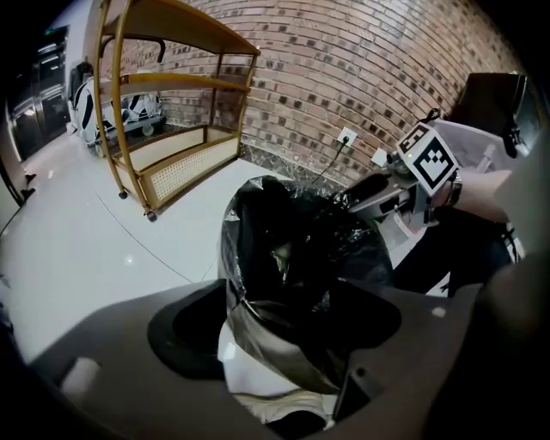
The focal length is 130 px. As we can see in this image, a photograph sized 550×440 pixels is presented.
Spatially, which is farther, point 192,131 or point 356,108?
point 192,131

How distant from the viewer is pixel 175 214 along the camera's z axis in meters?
0.431

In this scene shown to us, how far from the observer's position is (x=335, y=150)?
0.687 meters

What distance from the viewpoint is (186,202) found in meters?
0.484

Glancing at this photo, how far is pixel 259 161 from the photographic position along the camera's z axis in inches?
33.21

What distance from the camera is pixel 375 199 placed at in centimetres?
17.4

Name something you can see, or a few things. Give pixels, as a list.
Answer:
- white trash can [236,353]

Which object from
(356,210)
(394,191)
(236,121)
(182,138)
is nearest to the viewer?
(394,191)

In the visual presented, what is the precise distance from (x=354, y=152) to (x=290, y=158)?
39.9 cm

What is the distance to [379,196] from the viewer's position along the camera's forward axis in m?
0.171

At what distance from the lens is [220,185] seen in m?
0.618

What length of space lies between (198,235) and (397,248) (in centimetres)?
104.1

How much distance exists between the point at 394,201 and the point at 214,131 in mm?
1000

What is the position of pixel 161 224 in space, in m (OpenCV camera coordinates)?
(-0.433, 0.024, 0.383)

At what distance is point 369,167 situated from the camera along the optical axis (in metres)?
0.678

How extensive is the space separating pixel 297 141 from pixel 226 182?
48.4cm

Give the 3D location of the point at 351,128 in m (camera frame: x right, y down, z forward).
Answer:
(0.399, -0.497, 0.578)

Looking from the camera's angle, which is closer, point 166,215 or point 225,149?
point 166,215
